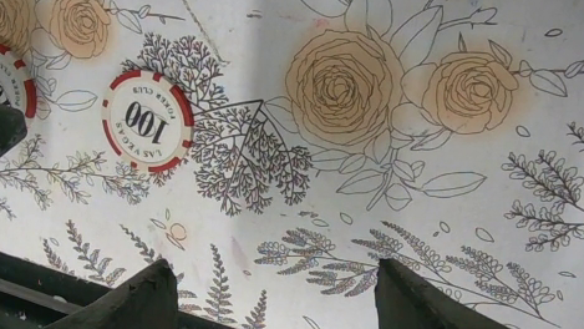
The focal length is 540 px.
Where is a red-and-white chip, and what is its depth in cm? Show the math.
Location: (147, 115)
Opposite edges: (148, 71), (148, 170)
Span in pixels = 170 - 71 = 99 px
Actual span ~ 3.9 cm
Depth = focal length * actual span / span in pixels = 540 * 3.9 / 99 = 21.3 cm
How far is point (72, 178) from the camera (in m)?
0.235
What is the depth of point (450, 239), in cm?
18.7
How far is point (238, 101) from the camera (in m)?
0.197
